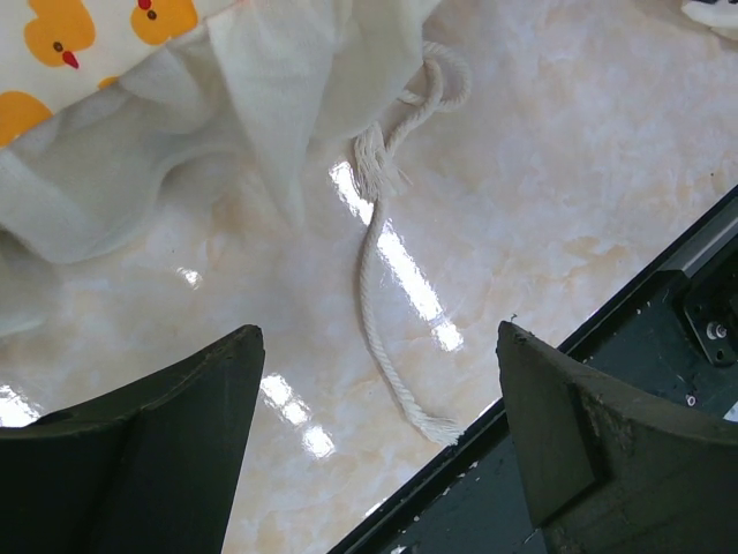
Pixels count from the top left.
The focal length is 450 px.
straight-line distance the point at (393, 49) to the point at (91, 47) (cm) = 8.6
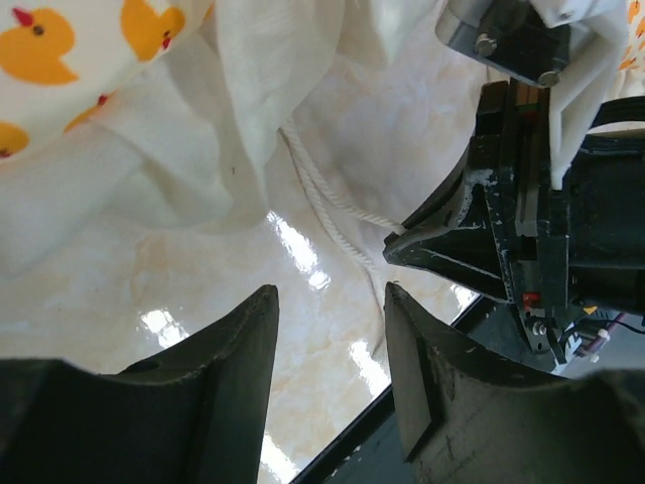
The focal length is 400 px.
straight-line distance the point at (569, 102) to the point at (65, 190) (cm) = 13.6
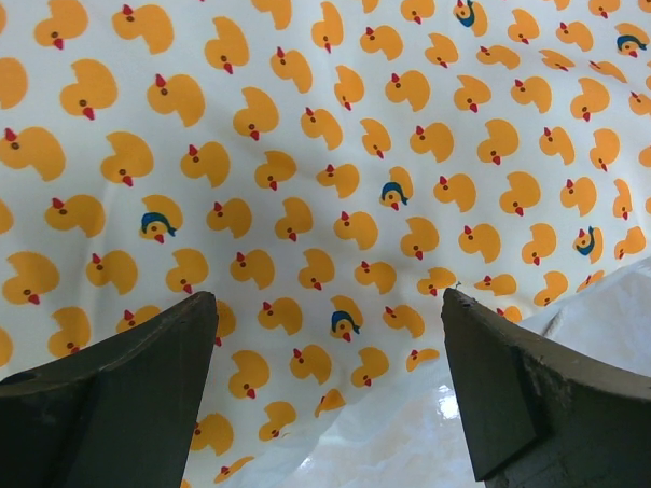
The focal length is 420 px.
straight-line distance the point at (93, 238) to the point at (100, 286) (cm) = 1.6
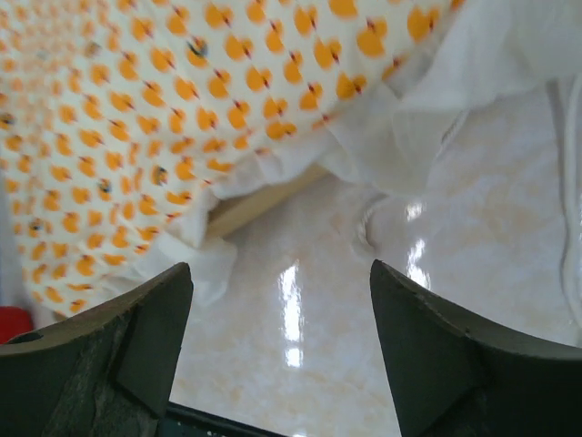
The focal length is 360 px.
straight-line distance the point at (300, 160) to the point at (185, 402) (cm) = 34.0
